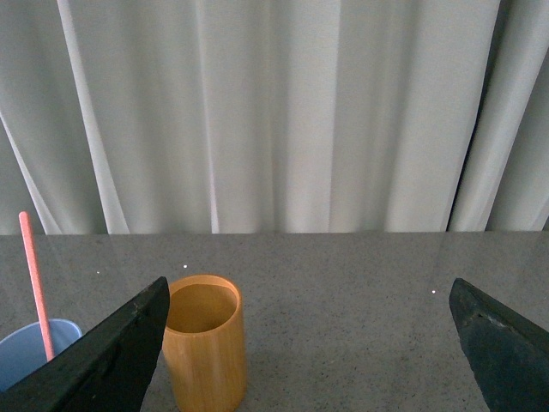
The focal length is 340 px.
Want to know: the chopstick at x=37, y=284 or the holder at x=204, y=344, nearer the gripper tips?
[A] the chopstick
[B] the holder
=> [B]
Shift needed to aim at the blue cup at x=30, y=348, excluding any forward motion?
[A] left 24.3cm, then down 20.8cm
[B] left 24.3cm, then up 20.8cm
[C] right 24.3cm, then up 20.8cm
[D] right 24.3cm, then down 20.8cm
=> [A]
Quick one: depth of the blue cup at x=30, y=348?
[A] 16.7cm
[B] 32.5cm
[C] 8.6cm
[D] 4.4cm
=> [B]
